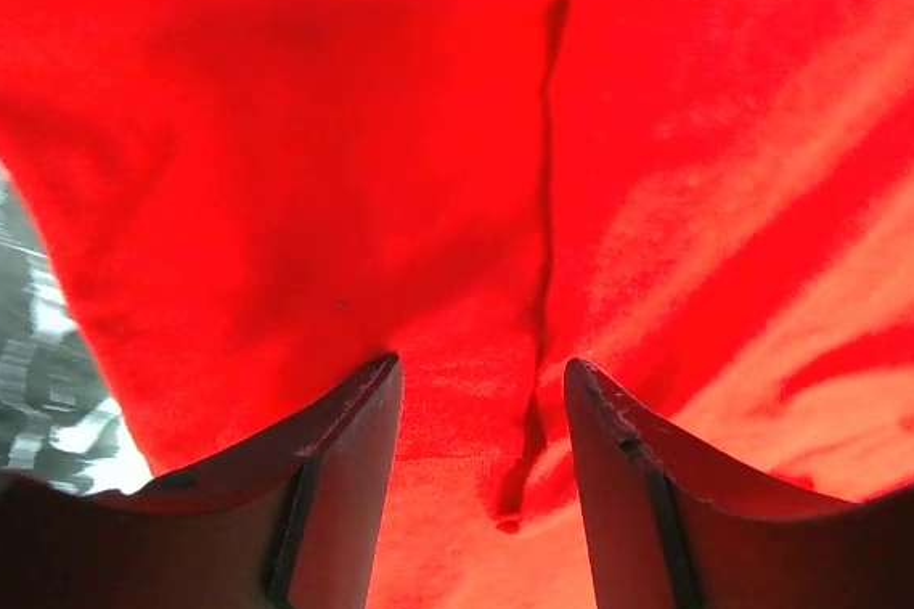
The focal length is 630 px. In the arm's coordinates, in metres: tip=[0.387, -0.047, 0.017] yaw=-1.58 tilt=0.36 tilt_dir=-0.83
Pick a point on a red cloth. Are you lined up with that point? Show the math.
Red cloth: pixel (307, 138)
Where the gripper would land: (469, 348)
Gap right in the picture ≈ -0.031 m
Gap up in the picture ≈ 0.056 m
Picture right, in the arm's axes = (cos(yaw), sin(yaw)) = (cos(-1.58), sin(-1.58)) = (-0.009, -1.000)
Picture up, in the arm's axes = (-sin(yaw), cos(yaw)) = (1.000, -0.009)
Move = gap right * picture right + gap up * picture up = -0.031 * (-0.009, -1.000) + 0.056 * (1.000, -0.009) = (0.056, 0.030) m
New position = tip + move = (0.387, -0.047) + (0.056, 0.030) = (0.443, -0.017) m
Distance to move = sqrt(0.056^2 + 0.030^2) = 0.064 m
Lined up (within 0.02 m)? 0.064 >= 0.02, so no
